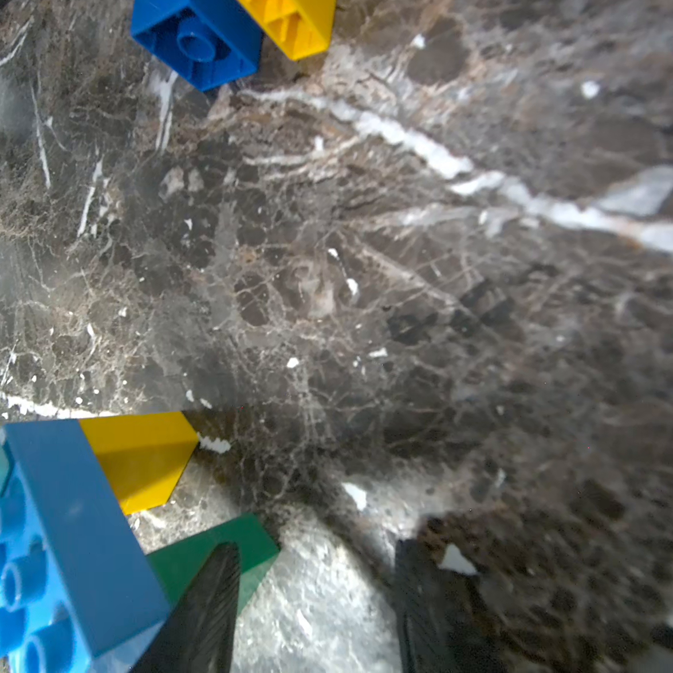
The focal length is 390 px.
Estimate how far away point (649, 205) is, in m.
0.077
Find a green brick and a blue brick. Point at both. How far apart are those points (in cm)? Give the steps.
Green brick: pixel (176, 562), depth: about 10.3 cm
Blue brick: pixel (192, 24), depth: about 12.9 cm
Difference across the image: about 15.3 cm
Depth difference = 12.9 - 10.3 = 2.6 cm
Straight-line distance = sqrt(difference across the image^2 + depth difference^2) = sqrt(15.3^2 + 2.6^2) = 15.5 cm
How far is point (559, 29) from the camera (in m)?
0.088
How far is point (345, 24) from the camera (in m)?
0.121
